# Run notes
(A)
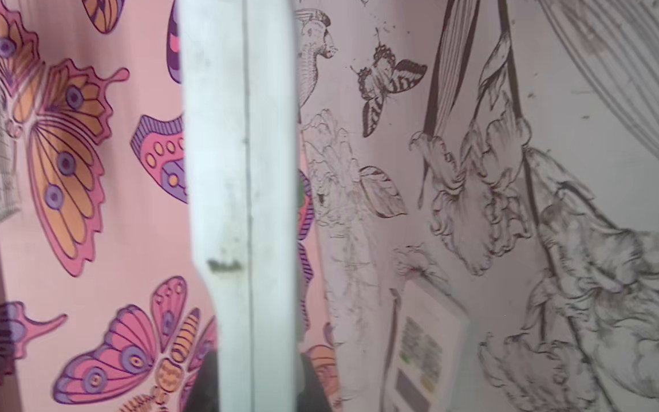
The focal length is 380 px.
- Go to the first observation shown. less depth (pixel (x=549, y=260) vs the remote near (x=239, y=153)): The remote near (x=239, y=153)
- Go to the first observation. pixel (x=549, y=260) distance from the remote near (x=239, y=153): 262 millimetres
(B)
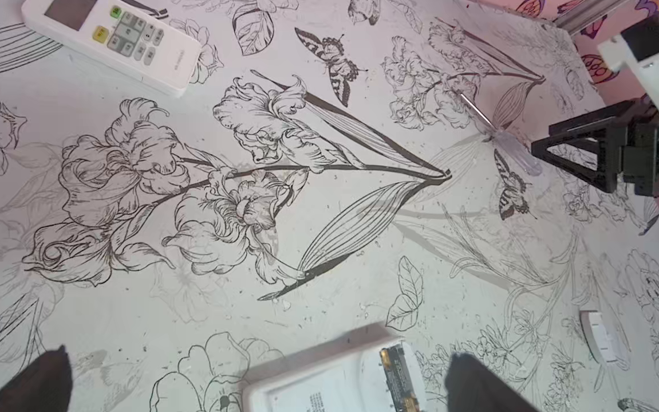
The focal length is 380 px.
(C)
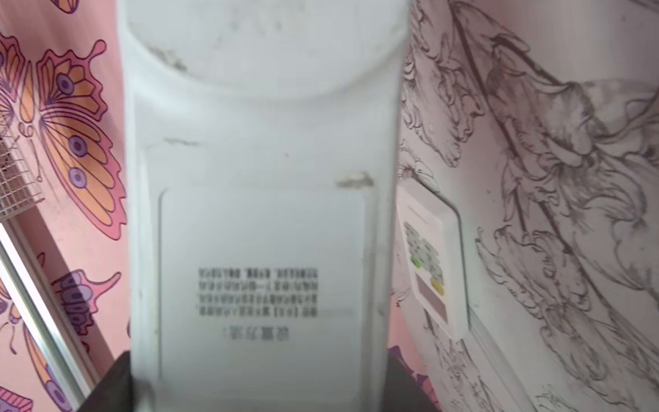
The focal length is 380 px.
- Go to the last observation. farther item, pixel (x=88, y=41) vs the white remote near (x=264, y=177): Pixel (x=88, y=41)
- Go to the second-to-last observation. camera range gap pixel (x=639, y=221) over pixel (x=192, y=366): 417 millimetres
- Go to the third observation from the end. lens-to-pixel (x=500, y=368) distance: 323 millimetres
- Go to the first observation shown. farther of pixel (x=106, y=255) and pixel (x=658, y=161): Pixel (x=106, y=255)
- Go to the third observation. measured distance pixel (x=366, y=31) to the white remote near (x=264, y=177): 33 millimetres
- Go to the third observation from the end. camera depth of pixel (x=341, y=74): 400 millimetres
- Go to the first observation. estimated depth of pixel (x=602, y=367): 264 millimetres
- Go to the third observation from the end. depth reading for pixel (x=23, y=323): 372 millimetres
